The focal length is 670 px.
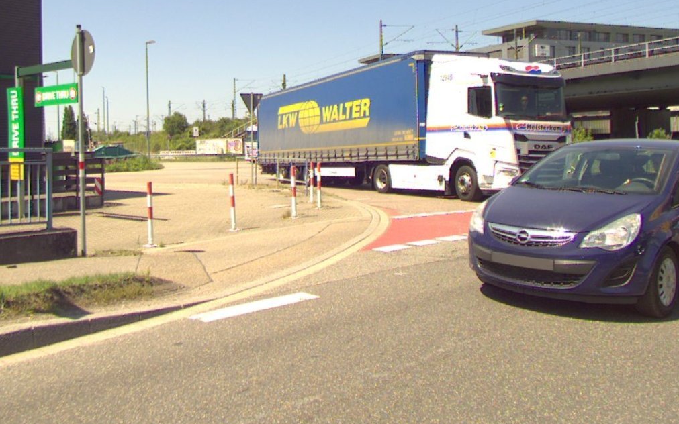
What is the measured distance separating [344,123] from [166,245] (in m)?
14.4

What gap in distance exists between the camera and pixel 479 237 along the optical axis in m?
6.68

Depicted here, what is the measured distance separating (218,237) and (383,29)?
67741 mm

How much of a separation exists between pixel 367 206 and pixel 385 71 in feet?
23.6

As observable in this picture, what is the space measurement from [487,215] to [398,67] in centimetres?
1468

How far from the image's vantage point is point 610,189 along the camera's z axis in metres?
6.66

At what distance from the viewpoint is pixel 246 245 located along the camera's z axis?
969cm

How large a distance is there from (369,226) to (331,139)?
13523 millimetres

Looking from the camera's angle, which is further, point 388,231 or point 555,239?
point 388,231

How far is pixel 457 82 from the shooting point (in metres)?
18.8

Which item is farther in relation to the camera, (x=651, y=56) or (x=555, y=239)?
(x=651, y=56)

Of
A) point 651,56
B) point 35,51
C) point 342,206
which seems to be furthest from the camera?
point 651,56

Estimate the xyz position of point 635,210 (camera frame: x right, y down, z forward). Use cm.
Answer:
(241, -3, 613)

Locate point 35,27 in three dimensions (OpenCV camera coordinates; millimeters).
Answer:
(-8500, -4937, 17306)

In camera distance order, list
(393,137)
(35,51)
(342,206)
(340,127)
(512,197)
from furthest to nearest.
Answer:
(340,127) → (393,137) → (35,51) → (342,206) → (512,197)

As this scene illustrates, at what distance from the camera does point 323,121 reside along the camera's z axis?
25.6 m

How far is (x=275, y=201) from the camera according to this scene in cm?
1718

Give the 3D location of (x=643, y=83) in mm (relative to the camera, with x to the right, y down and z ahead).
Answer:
(20268, -8612, 49236)

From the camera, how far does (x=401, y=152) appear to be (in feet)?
68.9

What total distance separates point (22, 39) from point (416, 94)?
11.5 m

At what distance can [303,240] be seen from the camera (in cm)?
1002

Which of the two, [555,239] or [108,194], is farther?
[108,194]

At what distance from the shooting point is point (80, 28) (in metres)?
8.18
